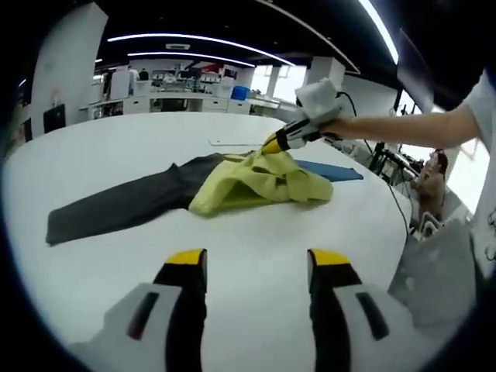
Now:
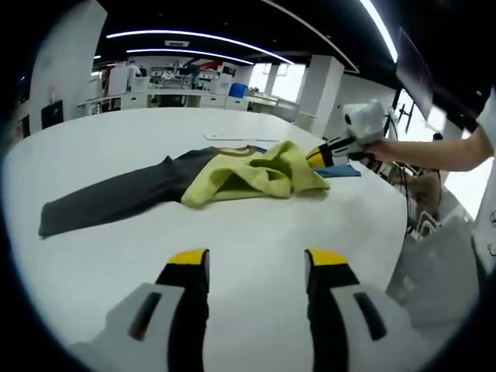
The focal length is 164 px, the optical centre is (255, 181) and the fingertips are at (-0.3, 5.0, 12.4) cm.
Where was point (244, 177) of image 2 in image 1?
[249, 184]
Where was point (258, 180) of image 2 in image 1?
[263, 187]
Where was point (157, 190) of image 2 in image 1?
[165, 197]
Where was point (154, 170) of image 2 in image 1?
[161, 177]
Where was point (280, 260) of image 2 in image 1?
[284, 267]
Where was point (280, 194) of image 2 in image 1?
[284, 201]
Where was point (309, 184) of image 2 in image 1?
[313, 190]
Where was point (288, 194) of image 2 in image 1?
[292, 200]
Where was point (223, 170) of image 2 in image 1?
[229, 177]
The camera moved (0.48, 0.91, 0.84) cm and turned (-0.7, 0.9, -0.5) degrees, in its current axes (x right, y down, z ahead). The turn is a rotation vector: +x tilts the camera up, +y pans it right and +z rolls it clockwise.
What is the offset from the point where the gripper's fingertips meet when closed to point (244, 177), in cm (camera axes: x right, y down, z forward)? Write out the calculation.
Same point in image 1: (249, 184)
Lens distortion: small
Without the rotation = (249, 184) rotated by (0.7, -0.9, 0.5) degrees = (246, 182)
Shift in y = 182 − 177 = 5 px, too small to triangulate
Depth ≈ 28.2 cm
Right of the camera = (x − centre x) × depth / focal length = (244 − 255) × 28.2 / 164 = -1.9 cm
Down from the camera = (y − centre y) × depth / focal length = (177 − 181) × 28.2 / 164 = -0.7 cm
From the fingertips = (right, down, depth) − fingertips = (-1.9, -0.7, 28.2) − (-0.3, 5.0, 12.4) = (-1.6, -5.7, 15.8) cm
Would closing now pinch that exact spot? no
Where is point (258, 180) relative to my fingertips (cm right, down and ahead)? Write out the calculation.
Same point in image 1: (263, 187)
Lens distortion: small
Without the rotation = (263, 187) rotated by (0.7, -0.9, 0.5) degrees = (260, 185)
Shift in y = 185 − 180 = 5 px, too small to triangulate
Depth ≈ 30.5 cm
Right of the camera = (x − centre x) × depth / focal length = (258 − 255) × 30.5 / 164 = 0.6 cm
Down from the camera = (y − centre y) × depth / focal length = (180 − 181) × 30.5 / 164 = -0.2 cm
From the fingertips = (right, down, depth) − fingertips = (0.6, -0.2, 30.5) − (-0.3, 5.0, 12.4) = (0.9, -5.2, 18.1) cm
Would closing now pinch that exact spot? no
